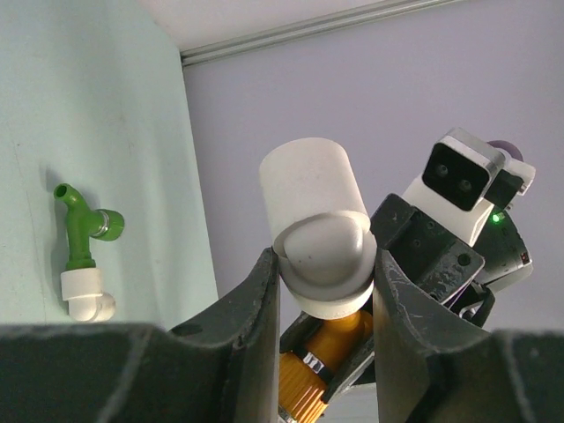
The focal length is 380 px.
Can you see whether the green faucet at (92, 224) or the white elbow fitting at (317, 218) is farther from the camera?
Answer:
The green faucet.
